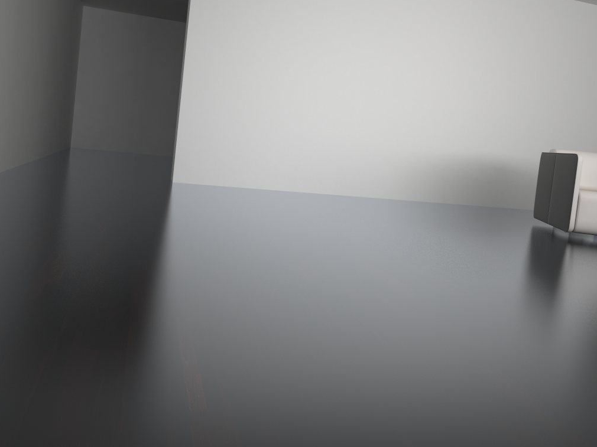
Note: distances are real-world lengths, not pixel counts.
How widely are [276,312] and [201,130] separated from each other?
354cm

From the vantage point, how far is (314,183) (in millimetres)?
5337

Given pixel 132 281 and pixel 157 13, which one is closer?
pixel 132 281

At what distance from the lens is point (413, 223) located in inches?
156

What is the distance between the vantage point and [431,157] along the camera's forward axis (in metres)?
5.66

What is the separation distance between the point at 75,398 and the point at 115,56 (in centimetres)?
815

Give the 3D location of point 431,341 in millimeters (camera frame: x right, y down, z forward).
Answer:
(390, 342, 1581)

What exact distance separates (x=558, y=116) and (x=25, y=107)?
5802 mm

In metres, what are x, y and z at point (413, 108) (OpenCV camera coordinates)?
(1.24, -1.24, 5.49)

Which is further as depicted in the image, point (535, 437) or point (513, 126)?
point (513, 126)

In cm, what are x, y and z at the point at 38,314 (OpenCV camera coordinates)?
(-70, 24, 145)

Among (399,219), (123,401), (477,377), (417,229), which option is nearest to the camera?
(123,401)

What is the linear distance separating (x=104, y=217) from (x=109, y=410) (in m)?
2.03

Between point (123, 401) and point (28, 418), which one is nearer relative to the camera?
point (28, 418)

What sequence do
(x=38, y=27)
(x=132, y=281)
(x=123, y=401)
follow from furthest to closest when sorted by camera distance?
(x=38, y=27), (x=132, y=281), (x=123, y=401)

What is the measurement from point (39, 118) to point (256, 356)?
5.27 meters

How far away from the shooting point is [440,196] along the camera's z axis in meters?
5.78

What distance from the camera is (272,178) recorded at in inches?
205

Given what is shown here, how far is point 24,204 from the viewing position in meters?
3.01

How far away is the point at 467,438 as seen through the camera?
3.55ft

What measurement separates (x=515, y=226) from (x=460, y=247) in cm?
155

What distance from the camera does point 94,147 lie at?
8.38 meters

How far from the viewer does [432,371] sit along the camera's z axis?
1.37 m
